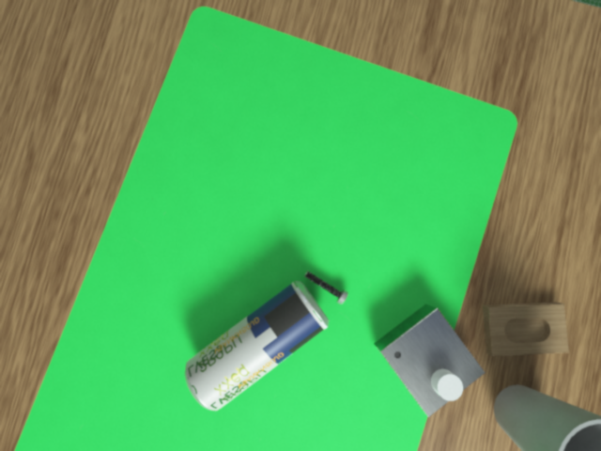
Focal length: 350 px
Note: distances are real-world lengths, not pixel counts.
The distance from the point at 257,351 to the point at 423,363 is 15.5 centimetres.
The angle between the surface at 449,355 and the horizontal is 0°.
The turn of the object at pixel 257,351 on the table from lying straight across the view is 36°.
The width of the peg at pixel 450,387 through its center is 2.3 centimetres.
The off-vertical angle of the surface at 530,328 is 90°.
